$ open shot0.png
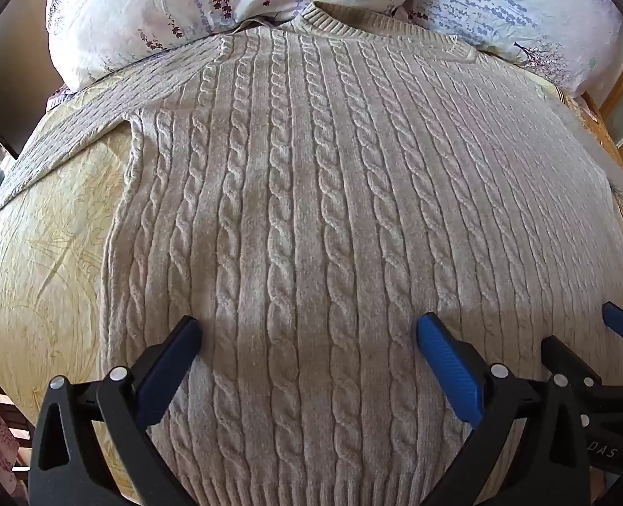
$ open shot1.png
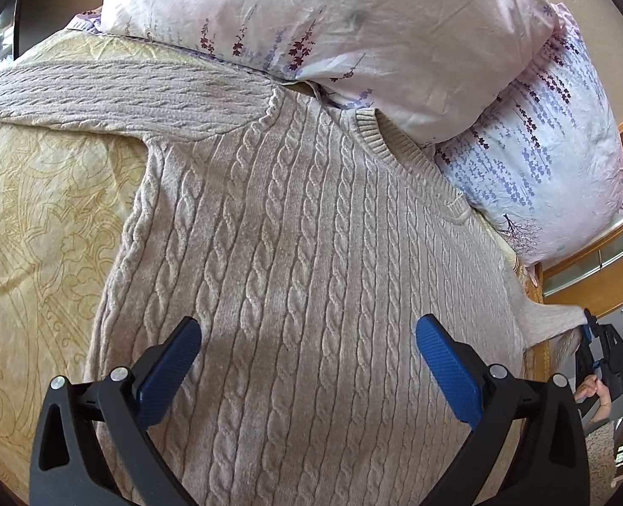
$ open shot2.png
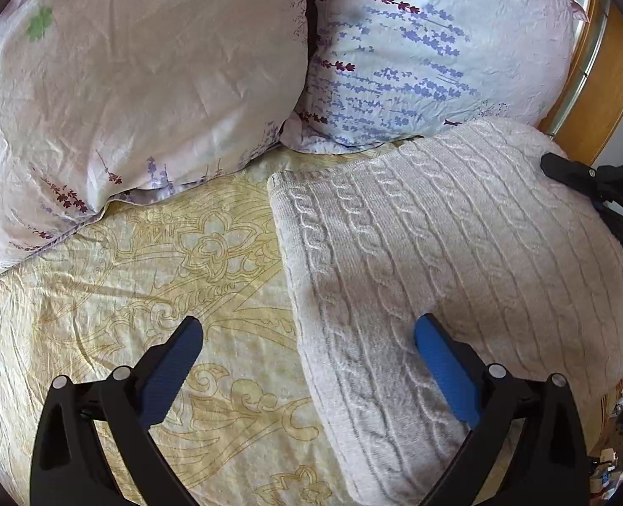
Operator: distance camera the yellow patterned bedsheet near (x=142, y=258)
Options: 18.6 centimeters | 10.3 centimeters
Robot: 18.6 centimeters
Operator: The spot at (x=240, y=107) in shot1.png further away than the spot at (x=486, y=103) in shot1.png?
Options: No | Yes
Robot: No
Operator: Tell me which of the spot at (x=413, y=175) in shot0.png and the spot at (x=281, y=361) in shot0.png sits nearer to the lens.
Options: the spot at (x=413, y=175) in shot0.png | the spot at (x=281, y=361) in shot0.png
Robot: the spot at (x=281, y=361) in shot0.png
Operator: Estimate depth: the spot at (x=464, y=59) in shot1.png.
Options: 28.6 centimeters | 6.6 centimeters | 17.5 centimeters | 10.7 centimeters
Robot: 17.5 centimeters
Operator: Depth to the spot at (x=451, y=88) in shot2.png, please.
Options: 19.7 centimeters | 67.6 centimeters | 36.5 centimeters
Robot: 19.7 centimeters
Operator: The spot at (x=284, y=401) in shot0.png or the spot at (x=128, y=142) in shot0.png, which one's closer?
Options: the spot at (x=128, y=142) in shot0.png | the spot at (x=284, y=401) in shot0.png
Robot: the spot at (x=284, y=401) in shot0.png
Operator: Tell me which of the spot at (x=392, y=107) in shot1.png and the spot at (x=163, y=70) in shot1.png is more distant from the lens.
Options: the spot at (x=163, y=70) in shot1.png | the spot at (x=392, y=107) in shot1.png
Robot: the spot at (x=392, y=107) in shot1.png
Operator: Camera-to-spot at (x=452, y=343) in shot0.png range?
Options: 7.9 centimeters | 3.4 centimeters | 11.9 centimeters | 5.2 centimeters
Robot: 7.9 centimeters
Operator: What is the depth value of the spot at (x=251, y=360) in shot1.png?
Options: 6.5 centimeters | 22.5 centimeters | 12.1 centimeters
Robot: 12.1 centimeters
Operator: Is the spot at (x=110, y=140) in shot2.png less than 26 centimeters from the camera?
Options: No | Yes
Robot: Yes
